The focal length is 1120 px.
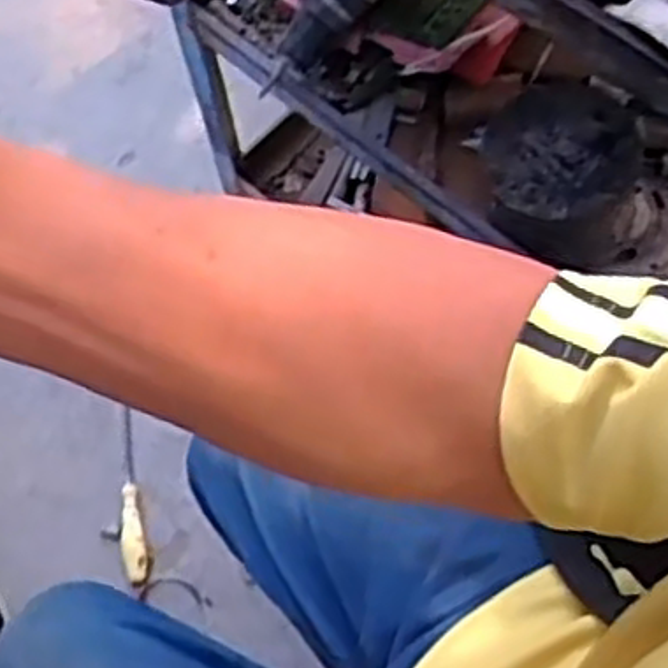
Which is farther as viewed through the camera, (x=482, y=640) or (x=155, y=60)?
(x=155, y=60)

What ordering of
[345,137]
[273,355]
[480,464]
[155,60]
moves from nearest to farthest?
1. [273,355]
2. [480,464]
3. [345,137]
4. [155,60]

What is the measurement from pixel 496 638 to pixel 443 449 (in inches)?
11.41

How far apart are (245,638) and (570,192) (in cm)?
63.0

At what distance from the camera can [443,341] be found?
360mm

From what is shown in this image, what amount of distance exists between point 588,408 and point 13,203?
7.35 inches

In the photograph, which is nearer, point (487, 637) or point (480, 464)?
point (480, 464)

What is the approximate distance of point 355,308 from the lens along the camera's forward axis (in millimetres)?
346

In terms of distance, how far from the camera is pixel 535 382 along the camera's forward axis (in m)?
0.367

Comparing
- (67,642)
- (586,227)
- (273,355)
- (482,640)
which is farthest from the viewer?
(586,227)

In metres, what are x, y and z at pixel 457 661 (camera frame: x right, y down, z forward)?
(0.069, 0.182, 0.630)

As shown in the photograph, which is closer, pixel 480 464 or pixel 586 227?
pixel 480 464

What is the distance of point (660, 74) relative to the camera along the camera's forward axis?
0.610 m

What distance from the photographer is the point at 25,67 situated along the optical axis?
1445 mm

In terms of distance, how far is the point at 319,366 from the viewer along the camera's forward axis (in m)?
0.347

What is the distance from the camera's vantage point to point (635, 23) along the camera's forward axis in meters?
0.603

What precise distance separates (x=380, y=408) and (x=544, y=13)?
0.364 metres

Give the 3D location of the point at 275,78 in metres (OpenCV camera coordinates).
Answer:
(-0.051, -0.225, 0.983)

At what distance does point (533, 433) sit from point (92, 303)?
0.493ft

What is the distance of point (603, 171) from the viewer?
2.793ft

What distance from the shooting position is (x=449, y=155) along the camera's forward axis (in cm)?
97.9

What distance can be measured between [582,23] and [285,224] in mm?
343

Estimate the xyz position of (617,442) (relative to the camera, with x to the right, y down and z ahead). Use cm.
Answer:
(9.1, 3.5, 35.8)
